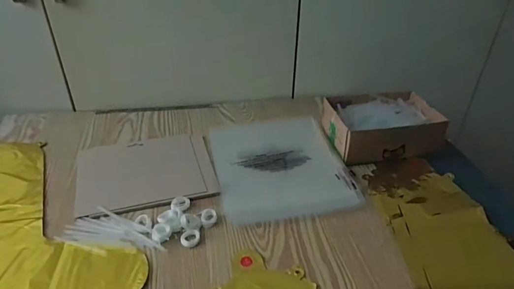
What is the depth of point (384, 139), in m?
0.668
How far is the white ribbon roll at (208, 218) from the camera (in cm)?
55.2
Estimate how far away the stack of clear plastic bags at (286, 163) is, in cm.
65.7
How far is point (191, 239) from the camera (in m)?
0.521
